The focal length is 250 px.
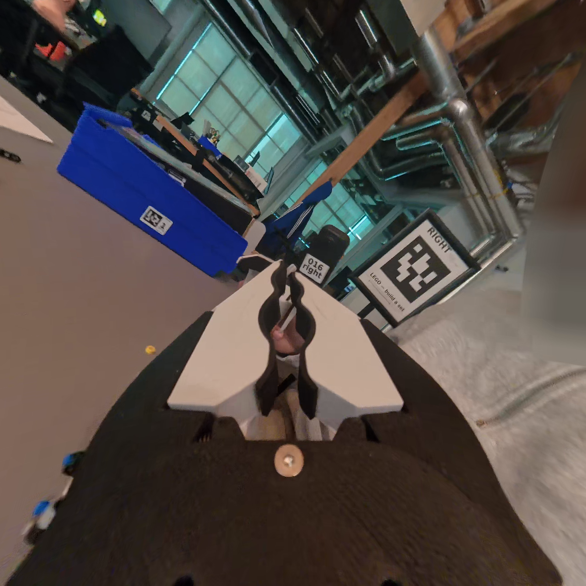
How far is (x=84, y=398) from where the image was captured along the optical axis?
166mm

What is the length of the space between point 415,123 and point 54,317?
315.3 cm

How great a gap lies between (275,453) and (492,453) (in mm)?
258

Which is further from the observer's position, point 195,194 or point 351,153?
point 351,153

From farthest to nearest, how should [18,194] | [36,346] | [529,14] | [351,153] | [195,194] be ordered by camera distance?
1. [351,153]
2. [529,14]
3. [195,194]
4. [18,194]
5. [36,346]

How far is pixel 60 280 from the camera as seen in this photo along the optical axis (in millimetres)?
220

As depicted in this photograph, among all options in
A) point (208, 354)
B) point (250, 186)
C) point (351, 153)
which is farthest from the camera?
point (351, 153)

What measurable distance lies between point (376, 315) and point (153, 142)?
8.786 feet

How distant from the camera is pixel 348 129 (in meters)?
3.928

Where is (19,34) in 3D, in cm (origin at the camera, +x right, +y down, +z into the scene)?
(-184.3, -174.0, 165.8)

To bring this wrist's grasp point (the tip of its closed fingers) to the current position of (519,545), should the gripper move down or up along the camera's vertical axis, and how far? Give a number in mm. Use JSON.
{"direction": "down", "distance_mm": 58}

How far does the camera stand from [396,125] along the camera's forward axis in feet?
8.962

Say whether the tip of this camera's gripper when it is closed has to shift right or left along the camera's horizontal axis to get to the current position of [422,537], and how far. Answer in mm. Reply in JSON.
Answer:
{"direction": "right", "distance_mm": 21}

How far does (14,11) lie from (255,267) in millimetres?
2728

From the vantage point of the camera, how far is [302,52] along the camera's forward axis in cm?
383.3

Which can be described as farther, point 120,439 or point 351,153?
point 351,153

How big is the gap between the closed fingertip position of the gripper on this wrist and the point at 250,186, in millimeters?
1598

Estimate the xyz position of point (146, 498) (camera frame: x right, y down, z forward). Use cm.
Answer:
(-2.7, 3.7, 4.5)

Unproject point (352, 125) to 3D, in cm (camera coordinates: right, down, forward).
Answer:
(90.4, -252.9, 370.7)

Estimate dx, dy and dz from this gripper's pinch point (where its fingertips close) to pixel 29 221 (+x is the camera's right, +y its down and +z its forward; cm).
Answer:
(-26.1, -5.6, 9.1)

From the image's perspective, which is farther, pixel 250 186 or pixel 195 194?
pixel 250 186

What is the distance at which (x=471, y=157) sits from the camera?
2.205 meters

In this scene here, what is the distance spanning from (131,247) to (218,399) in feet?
1.189

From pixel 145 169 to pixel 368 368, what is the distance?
0.429m

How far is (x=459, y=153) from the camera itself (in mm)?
2363

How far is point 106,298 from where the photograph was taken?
24.4 centimetres

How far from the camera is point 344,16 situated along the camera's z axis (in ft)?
9.836
